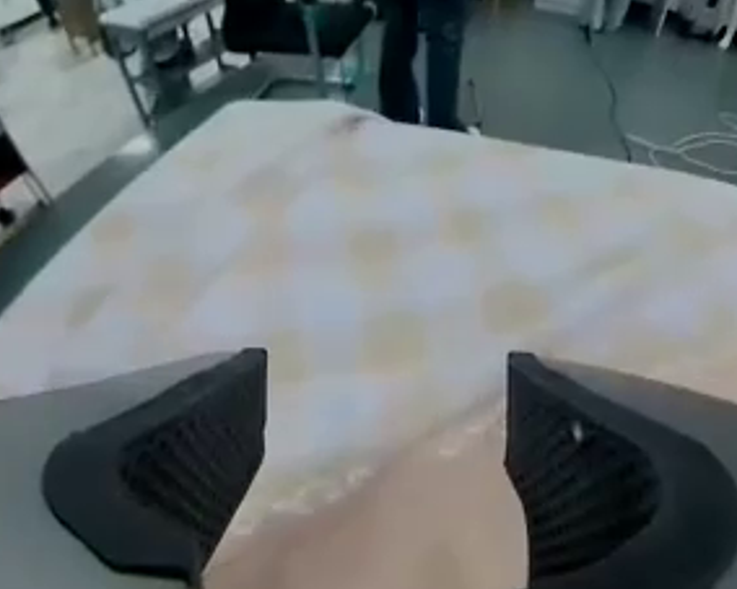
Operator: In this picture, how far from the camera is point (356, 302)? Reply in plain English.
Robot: That's 24.5 cm.
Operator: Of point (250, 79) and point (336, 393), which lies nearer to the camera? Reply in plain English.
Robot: Looks like point (336, 393).
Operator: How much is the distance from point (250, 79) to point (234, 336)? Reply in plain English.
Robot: 207.1 cm
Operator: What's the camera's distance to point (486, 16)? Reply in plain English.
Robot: It's 217.5 cm away.
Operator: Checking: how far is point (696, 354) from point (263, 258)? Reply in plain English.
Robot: About 28.5 cm apart.
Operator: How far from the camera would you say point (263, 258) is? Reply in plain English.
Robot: I'd say 26.4 cm.
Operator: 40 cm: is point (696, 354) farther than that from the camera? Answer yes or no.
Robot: no
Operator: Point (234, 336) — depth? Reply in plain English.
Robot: It's roughly 23.5 cm from the lens.
